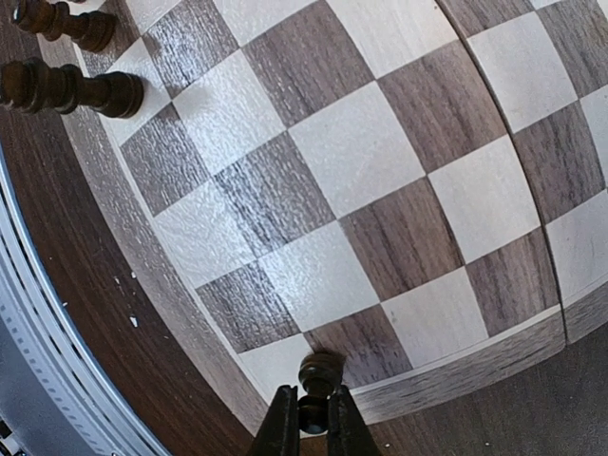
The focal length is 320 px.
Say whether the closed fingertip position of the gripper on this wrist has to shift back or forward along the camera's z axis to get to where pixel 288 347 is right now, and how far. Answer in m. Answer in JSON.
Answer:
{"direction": "forward", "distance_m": 0.019}

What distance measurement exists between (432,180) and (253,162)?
0.054 meters

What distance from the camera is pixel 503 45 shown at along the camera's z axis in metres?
0.072

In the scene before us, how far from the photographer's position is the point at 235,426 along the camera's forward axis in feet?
0.545

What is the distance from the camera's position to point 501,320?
0.093 meters

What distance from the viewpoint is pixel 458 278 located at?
0.304ft

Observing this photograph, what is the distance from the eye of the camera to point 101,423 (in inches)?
8.04

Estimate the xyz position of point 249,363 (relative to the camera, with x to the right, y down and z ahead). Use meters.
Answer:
(-0.023, 0.054, 0.117)

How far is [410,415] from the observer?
0.460 feet

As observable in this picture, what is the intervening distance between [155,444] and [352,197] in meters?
0.248

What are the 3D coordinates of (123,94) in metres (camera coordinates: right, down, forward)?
(-0.062, -0.044, 0.089)

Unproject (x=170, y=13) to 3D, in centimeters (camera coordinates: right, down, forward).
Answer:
(-4.8, -7.4, 8.8)

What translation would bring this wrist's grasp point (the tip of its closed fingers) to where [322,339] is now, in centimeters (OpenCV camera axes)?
(0.3, -1.5, 1.5)

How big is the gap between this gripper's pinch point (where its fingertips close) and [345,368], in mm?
21

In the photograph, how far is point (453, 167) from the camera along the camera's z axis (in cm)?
8.5

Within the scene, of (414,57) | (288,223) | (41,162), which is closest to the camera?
(414,57)

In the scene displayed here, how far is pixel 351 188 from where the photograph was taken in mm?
93

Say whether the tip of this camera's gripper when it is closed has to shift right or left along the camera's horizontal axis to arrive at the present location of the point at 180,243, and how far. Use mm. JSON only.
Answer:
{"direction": "left", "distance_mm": 47}

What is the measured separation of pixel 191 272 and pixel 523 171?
0.116 metres

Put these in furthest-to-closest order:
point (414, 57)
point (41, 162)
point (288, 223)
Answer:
point (41, 162) > point (288, 223) > point (414, 57)

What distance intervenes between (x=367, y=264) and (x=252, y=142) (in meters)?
0.051

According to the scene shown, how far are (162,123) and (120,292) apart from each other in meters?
0.107

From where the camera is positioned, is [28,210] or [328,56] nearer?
[328,56]

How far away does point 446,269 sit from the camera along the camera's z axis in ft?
0.304

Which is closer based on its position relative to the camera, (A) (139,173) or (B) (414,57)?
(B) (414,57)

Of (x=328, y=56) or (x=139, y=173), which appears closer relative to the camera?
(x=328, y=56)

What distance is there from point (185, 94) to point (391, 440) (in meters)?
0.190
